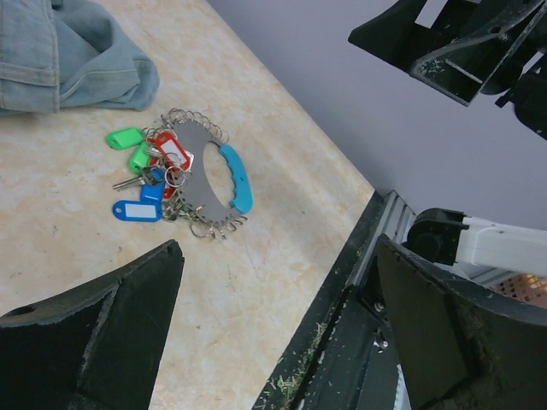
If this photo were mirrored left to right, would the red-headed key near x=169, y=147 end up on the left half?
no

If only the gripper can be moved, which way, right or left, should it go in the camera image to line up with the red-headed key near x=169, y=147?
left

